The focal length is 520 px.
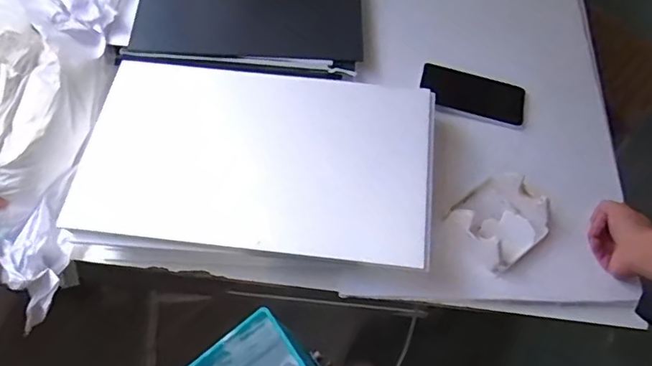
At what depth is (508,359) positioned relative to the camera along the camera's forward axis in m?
1.18

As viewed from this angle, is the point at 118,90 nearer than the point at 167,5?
Yes

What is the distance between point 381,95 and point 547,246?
300mm

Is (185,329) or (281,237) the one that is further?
(185,329)

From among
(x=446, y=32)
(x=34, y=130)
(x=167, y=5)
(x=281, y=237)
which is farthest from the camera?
(x=446, y=32)

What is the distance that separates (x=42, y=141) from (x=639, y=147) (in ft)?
6.15

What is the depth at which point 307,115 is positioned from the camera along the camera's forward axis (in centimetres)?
69.9

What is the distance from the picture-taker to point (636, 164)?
1.82 m

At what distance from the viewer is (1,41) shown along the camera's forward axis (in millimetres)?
735

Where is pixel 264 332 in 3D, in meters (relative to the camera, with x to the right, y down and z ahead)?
(-0.061, 0.148, 0.514)

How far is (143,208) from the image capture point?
24.88 inches

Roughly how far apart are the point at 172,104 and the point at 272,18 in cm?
33.8

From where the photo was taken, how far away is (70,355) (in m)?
1.29

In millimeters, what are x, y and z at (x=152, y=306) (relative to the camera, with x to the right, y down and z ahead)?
(-462, 330, 1387)

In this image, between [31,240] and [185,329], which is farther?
[185,329]

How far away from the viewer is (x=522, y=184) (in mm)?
698

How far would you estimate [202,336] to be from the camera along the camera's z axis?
4.655 ft

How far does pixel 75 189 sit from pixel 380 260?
0.38 meters

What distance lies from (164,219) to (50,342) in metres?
0.87

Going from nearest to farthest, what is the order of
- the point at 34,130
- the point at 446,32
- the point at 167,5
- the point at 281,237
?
the point at 281,237 < the point at 34,130 < the point at 167,5 < the point at 446,32

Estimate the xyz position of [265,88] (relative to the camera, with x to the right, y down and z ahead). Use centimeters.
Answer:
(-8.3, -12.9, 71.1)

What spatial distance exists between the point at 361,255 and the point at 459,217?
145 mm

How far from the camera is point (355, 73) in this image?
2.650 ft
